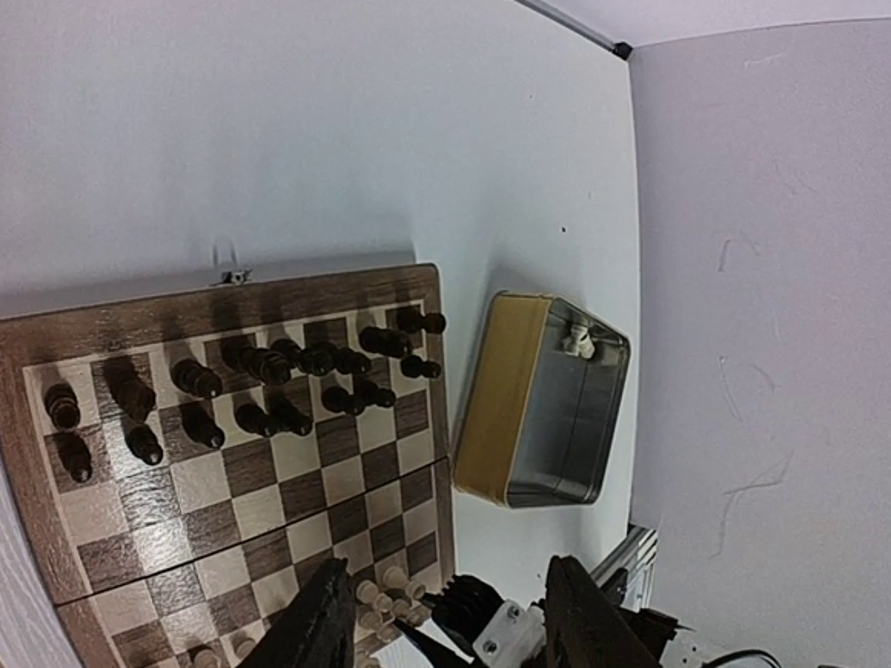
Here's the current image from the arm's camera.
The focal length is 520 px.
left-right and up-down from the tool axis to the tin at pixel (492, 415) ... 3 cm to the right and 17 cm down
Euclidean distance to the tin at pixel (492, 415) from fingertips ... 33 cm
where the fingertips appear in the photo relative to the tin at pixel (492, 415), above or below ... below
